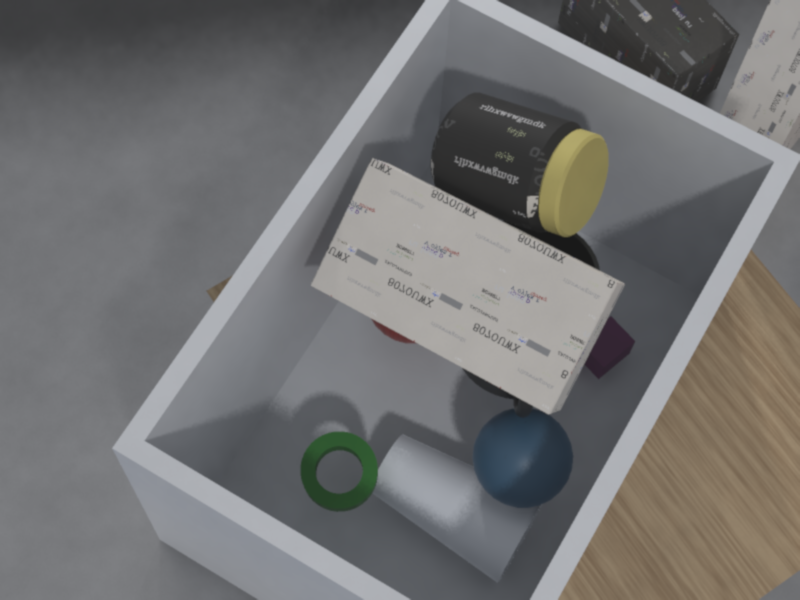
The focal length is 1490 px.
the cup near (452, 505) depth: 1003 mm
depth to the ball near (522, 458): 957 mm
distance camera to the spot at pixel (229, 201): 1156 mm
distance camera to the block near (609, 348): 1085 mm
